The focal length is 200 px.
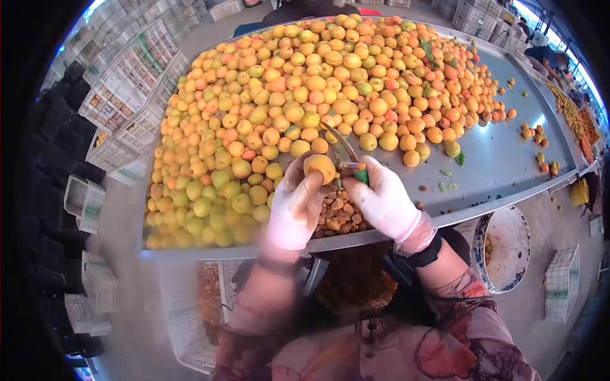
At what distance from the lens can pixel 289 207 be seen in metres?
0.259

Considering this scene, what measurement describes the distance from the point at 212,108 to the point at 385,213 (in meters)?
0.557

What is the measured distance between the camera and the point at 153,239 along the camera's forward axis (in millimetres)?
461

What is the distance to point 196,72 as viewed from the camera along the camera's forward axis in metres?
0.468

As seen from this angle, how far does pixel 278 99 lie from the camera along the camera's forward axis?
45.6cm

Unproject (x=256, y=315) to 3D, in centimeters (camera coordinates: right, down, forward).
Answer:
(-10.0, 18.9, 25.9)

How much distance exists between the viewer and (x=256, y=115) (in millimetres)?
472

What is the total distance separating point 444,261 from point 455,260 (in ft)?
0.090

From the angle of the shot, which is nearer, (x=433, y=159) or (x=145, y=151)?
(x=433, y=159)

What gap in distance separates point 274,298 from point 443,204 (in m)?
0.433

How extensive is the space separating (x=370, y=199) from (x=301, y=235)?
0.112 meters

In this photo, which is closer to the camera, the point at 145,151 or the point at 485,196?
the point at 485,196

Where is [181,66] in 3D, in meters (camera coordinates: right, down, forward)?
(-0.759, -0.718, 0.693)

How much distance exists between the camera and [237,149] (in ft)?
1.479

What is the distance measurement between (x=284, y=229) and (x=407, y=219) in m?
0.168

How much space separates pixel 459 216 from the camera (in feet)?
1.174

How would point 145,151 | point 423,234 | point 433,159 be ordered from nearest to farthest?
point 423,234 < point 433,159 < point 145,151

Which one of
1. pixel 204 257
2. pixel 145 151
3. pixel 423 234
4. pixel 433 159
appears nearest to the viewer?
pixel 423 234

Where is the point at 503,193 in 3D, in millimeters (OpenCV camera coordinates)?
(563, -11, 396)

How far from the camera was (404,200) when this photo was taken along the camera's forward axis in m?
0.242

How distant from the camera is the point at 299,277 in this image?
11.19 inches

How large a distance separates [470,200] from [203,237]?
0.686 meters
